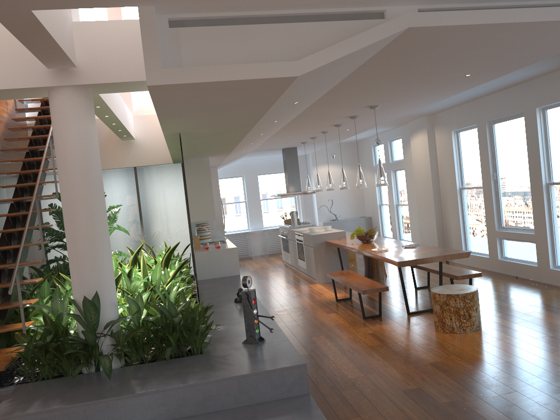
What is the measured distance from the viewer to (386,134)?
10989mm

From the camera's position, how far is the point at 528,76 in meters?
6.10

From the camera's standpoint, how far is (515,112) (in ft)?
22.1

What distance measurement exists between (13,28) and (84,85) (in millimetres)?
934

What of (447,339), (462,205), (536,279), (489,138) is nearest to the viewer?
(447,339)

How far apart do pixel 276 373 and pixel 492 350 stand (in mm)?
2105

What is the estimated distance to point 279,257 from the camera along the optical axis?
39.6ft

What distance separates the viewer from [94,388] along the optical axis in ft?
11.1

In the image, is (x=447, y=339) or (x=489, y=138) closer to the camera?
(x=447, y=339)

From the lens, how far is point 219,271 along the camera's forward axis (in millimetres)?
7621

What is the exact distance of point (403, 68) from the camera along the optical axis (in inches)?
162

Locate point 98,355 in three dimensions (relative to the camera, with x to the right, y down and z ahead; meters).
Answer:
(-1.40, 1.13, 3.75)

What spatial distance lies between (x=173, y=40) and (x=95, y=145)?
1369 millimetres

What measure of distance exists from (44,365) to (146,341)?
0.74 metres

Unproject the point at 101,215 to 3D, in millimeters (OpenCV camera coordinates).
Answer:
(-1410, 45, 3830)

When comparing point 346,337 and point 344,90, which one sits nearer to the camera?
point 344,90

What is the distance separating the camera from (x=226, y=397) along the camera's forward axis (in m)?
3.33

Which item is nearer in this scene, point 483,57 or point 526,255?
point 483,57

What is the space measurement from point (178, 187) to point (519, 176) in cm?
527

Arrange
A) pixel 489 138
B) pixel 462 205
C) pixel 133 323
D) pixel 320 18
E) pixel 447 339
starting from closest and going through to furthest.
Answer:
pixel 320 18, pixel 133 323, pixel 447 339, pixel 489 138, pixel 462 205

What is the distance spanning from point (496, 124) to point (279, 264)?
17.7ft

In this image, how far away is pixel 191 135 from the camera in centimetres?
491

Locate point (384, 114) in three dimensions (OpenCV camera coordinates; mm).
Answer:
(1469, -1338, 6802)
